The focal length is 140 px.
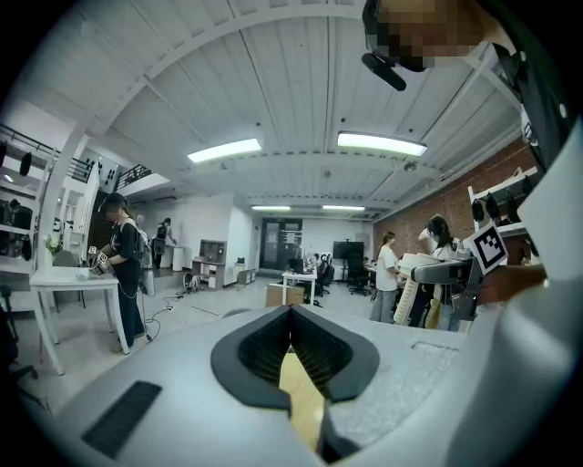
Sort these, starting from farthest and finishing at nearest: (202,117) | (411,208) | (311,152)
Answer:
(411,208) > (311,152) > (202,117)

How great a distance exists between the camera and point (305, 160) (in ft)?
7.775

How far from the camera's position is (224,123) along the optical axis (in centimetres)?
162.0

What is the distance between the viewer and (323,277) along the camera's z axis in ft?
9.172

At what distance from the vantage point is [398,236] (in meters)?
3.624

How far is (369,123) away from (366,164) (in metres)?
0.828

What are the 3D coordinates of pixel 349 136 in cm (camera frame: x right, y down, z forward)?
(70.5, -118.4, 138.5)

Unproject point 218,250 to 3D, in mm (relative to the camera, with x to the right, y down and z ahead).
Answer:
(-2070, 456, 3651)

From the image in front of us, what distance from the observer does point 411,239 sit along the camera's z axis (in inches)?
118.85

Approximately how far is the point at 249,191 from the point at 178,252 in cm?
291.9

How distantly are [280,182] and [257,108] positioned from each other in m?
2.134

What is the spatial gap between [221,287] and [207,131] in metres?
3.661

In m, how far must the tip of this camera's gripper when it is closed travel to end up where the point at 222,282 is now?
4.131

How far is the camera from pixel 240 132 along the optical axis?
184.1 centimetres

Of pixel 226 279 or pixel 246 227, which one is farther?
pixel 246 227

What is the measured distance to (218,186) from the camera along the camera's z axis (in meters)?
3.750

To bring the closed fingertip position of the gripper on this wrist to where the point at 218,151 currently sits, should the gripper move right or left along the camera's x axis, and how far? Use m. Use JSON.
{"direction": "left", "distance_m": 1.071}

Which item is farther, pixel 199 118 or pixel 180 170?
pixel 180 170

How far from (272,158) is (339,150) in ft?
4.088

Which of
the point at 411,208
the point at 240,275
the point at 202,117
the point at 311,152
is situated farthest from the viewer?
the point at 240,275

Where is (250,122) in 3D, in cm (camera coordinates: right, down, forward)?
(-59.8, -164.1, 165.5)

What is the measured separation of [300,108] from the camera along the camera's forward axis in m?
1.424

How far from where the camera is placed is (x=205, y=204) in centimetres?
395.2

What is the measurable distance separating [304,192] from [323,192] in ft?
1.902

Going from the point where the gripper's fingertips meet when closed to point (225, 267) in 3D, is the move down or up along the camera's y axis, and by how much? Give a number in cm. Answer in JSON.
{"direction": "down", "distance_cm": 89.4}

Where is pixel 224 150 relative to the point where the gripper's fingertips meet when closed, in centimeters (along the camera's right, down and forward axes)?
(-96.3, -125.8, 159.0)

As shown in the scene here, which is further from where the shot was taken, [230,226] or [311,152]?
[230,226]
